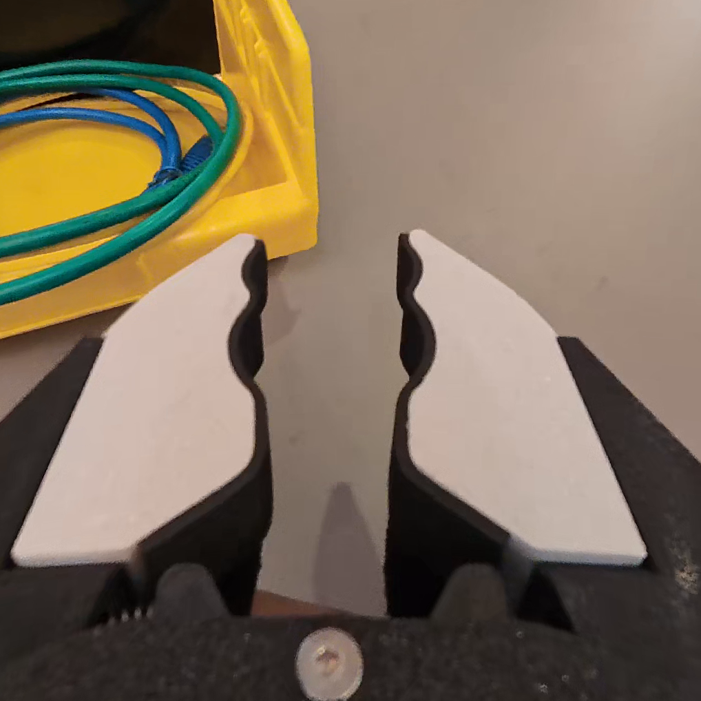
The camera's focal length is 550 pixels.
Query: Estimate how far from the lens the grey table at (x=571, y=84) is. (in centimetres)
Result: 29.9 centimetres
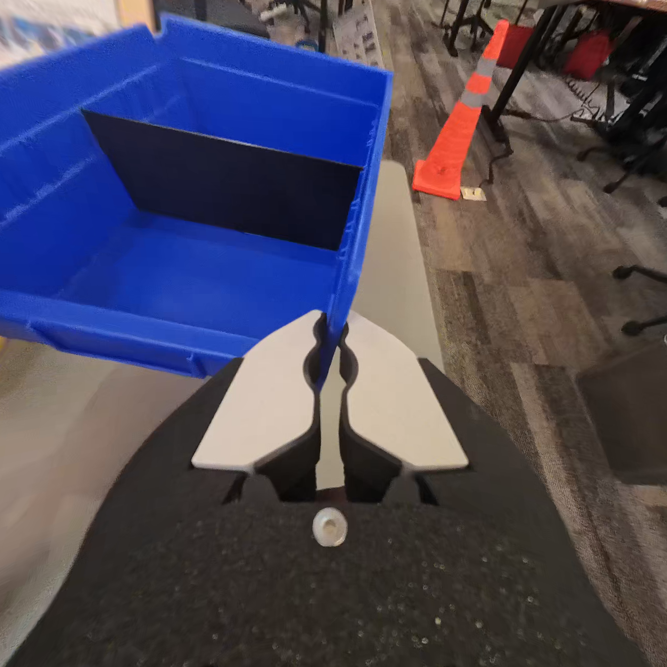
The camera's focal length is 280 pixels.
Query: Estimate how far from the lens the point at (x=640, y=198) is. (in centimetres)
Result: 196.0 centimetres
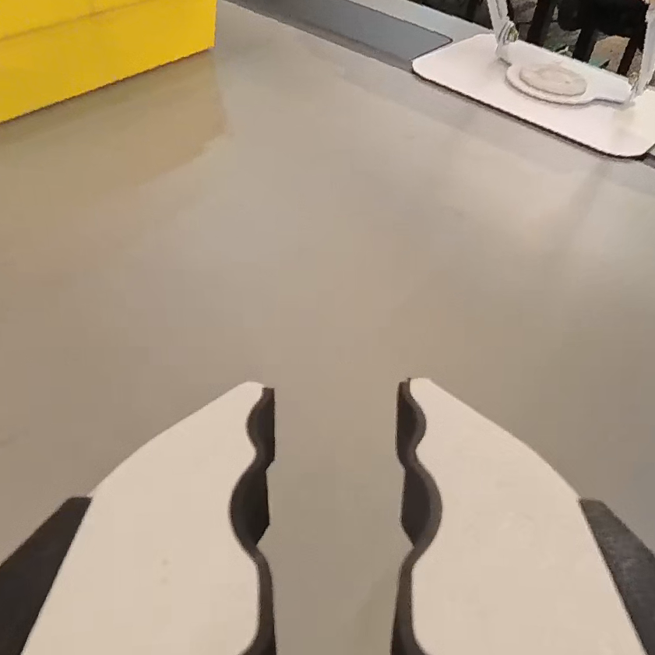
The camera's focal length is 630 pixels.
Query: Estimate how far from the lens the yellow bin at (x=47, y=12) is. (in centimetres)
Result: 45.5 centimetres
